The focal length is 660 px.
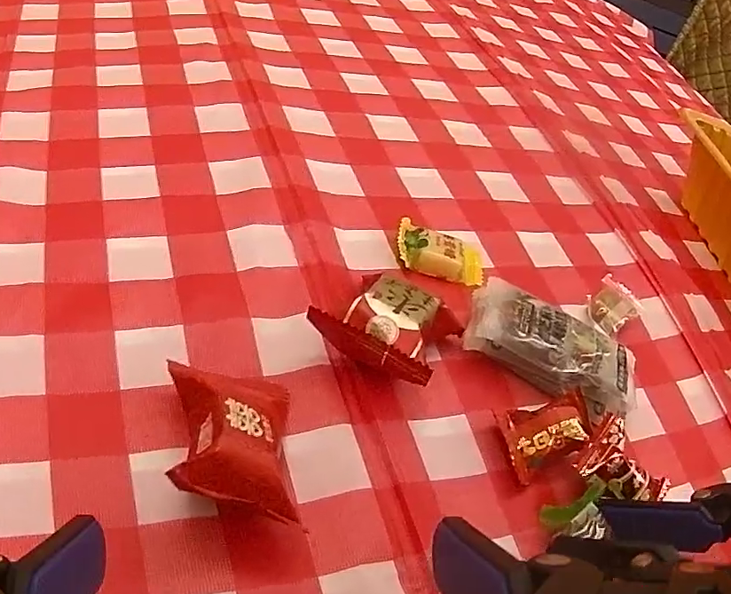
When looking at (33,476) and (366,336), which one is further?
(366,336)

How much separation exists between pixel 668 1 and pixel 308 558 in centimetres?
379.2

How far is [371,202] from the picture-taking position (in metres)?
0.356

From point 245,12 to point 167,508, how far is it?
0.407 meters

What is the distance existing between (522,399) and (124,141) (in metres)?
0.243

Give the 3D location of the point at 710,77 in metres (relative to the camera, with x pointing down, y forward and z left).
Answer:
(-0.416, 1.069, -0.650)

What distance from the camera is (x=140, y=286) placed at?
27.1cm

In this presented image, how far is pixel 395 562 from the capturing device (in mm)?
218

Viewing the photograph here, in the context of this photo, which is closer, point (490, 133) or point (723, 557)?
point (723, 557)

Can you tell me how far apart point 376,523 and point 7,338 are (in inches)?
6.27

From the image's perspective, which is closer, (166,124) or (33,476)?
(33,476)

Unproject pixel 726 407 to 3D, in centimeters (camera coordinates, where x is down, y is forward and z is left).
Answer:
(5.6, 32.8, -20.4)

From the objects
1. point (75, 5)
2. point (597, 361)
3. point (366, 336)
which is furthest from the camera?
point (75, 5)

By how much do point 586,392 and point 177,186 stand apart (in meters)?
0.220

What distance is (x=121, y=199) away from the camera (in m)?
0.306

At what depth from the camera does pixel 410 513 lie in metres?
0.231

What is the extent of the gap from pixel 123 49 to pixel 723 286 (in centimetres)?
44.1

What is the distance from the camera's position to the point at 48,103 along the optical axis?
0.345 meters

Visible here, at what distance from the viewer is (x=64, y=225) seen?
11.15 inches

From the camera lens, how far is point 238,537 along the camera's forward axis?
209 millimetres

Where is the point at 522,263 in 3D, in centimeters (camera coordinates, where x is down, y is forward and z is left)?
(-1.9, 35.9, -8.7)

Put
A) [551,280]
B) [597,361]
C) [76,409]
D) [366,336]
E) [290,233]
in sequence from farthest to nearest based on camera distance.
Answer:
[551,280]
[290,233]
[597,361]
[366,336]
[76,409]

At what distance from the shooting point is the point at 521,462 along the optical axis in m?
0.257
